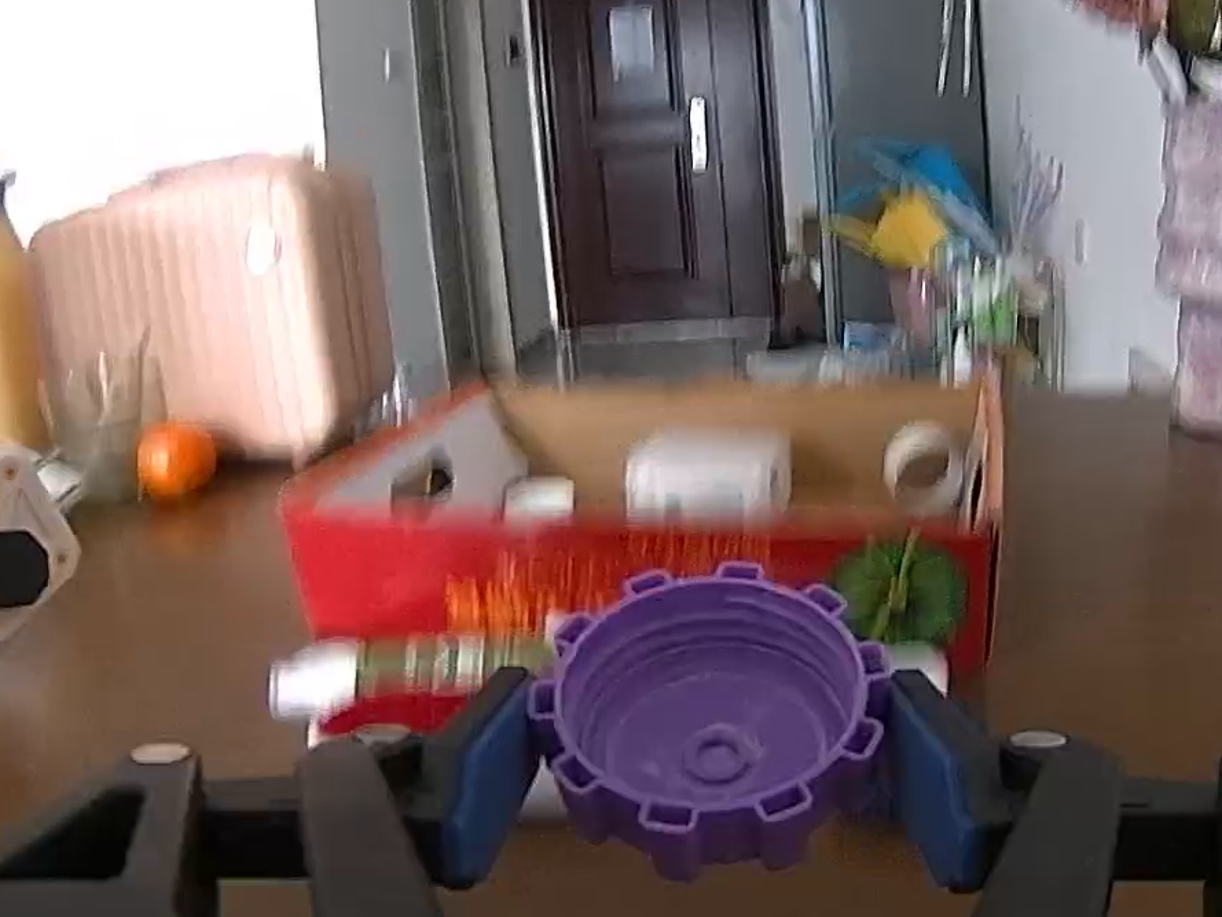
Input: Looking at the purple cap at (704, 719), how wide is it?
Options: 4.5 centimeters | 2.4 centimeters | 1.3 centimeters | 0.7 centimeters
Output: 4.5 centimeters
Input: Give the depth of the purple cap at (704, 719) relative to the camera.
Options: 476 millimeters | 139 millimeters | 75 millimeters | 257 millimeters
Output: 139 millimeters
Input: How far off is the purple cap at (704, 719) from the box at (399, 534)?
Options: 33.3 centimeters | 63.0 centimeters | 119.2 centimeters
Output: 33.3 centimeters
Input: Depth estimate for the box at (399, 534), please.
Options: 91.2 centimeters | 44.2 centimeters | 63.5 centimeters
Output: 44.2 centimeters
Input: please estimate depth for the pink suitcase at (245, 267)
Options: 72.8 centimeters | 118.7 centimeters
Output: 72.8 centimeters
